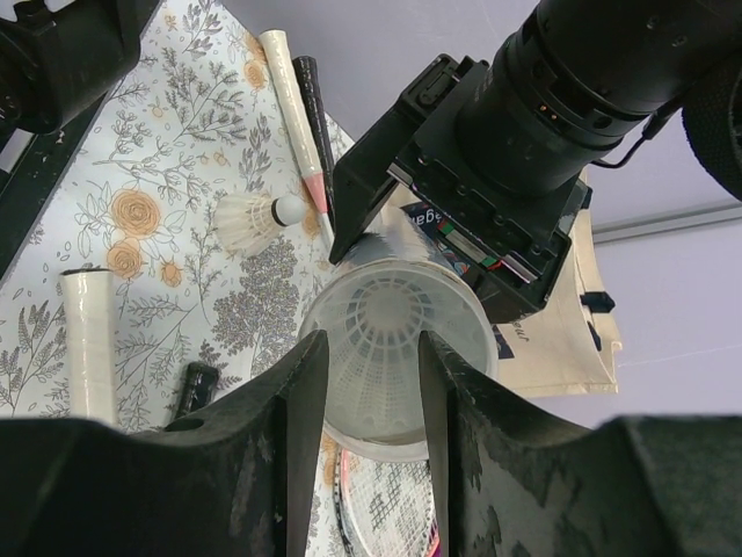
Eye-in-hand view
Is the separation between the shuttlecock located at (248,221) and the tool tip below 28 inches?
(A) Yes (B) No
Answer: (A)
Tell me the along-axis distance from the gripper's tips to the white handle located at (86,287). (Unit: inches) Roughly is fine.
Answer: 4 inches
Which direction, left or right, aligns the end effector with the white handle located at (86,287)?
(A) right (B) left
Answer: (B)
